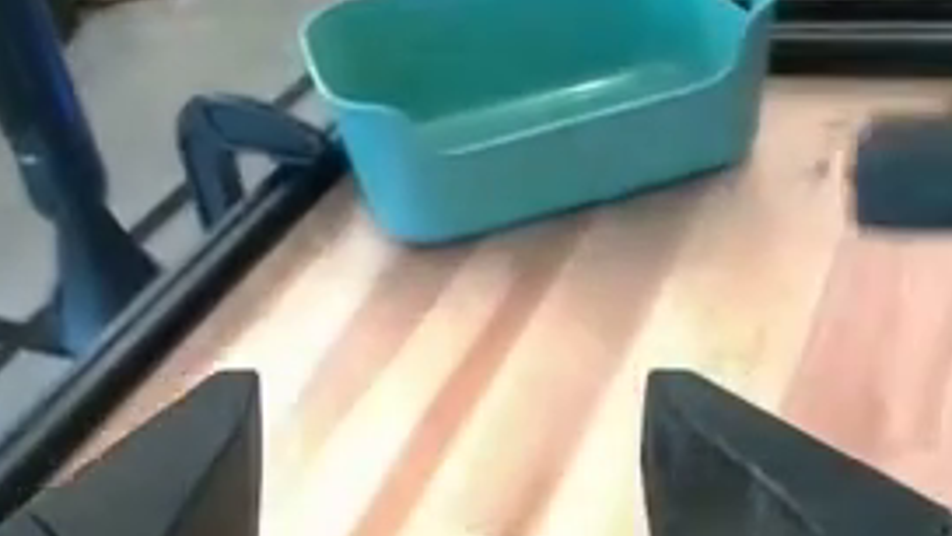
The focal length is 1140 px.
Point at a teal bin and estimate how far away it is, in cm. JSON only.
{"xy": [537, 78], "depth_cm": 60.2}
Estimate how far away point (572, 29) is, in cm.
59.4
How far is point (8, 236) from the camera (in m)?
2.603
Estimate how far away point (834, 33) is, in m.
0.571
